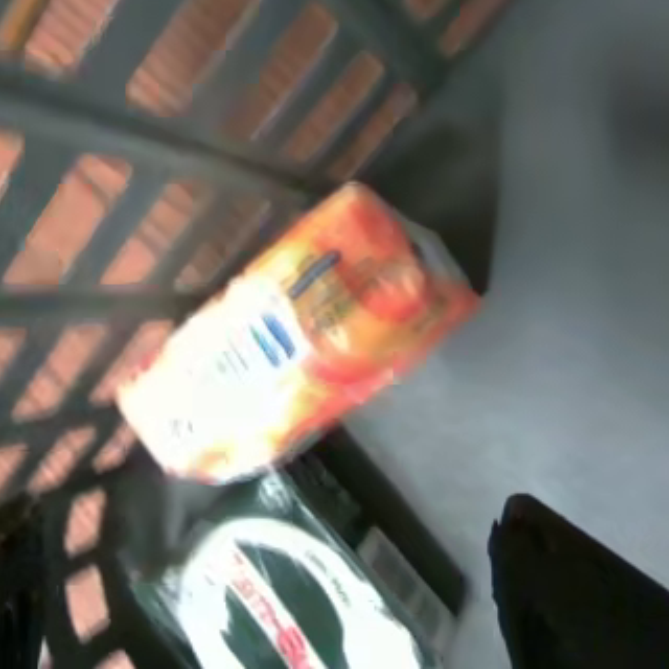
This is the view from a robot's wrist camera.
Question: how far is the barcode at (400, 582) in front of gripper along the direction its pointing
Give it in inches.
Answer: The barcode at (400, 582) is 1.9 inches ahead.

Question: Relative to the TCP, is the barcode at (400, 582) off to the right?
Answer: yes

